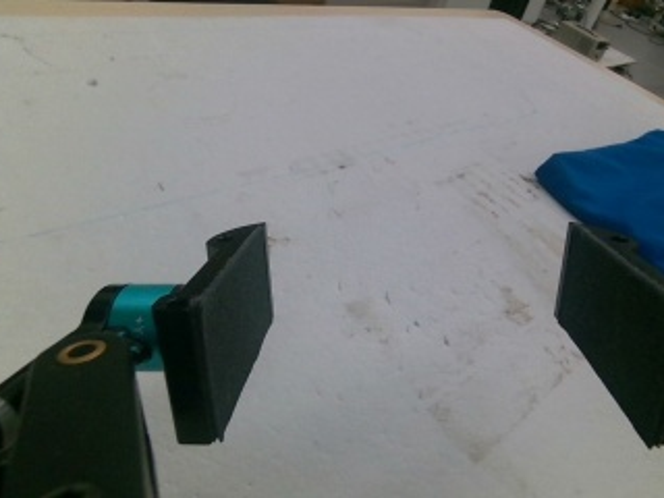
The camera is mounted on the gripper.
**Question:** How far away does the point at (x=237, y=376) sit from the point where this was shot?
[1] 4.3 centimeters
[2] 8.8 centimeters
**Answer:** [2] 8.8 centimeters

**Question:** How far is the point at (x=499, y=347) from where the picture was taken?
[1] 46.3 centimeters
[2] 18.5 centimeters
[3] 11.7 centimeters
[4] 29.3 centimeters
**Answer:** [2] 18.5 centimeters

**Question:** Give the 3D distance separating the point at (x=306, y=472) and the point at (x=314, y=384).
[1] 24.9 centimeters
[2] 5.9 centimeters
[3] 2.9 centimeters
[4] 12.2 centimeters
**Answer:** [3] 2.9 centimeters

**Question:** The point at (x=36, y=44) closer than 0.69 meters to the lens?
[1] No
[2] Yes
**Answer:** [2] Yes

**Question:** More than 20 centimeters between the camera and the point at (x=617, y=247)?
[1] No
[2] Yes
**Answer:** [1] No

